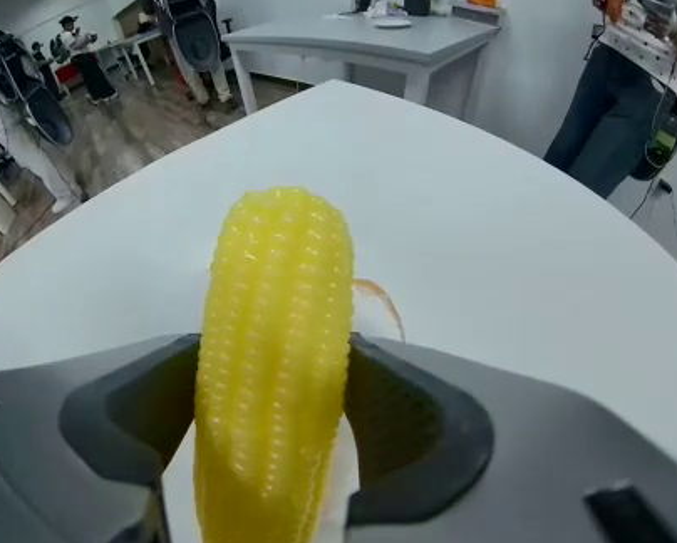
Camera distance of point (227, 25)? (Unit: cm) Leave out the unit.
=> 149.2
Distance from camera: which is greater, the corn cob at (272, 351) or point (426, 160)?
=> point (426, 160)
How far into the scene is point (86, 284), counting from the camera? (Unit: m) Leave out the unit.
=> 0.168
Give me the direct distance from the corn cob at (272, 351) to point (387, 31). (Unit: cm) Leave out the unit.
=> 104.6
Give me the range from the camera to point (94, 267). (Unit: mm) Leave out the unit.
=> 176
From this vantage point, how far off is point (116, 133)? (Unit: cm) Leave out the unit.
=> 163.9
